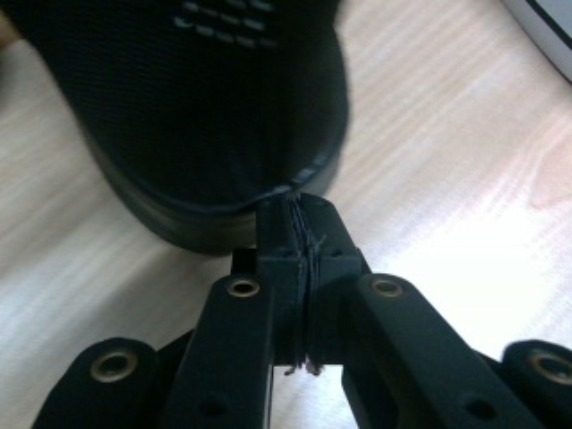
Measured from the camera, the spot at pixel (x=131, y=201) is thirteen centimetres away.
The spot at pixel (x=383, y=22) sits eighteen centimetres from the camera.
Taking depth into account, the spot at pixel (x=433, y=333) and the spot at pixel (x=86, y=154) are thirteen centimetres apart.
